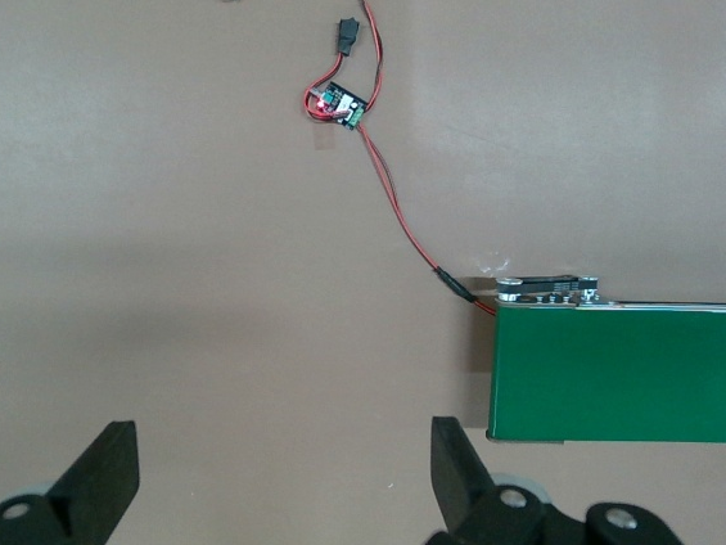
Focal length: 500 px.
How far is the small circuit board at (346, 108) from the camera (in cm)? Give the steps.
Physical size ≈ 4.8 cm
Edges: (323, 94), (360, 117)
Apparent size = √((360 − 323)² + (117 − 94)²) = 44 px
Depth = focal length × physical size / apparent size = 500 × 4.8 / 44 = 54.5 cm
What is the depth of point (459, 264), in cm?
58.6
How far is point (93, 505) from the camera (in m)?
0.12
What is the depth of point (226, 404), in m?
0.61
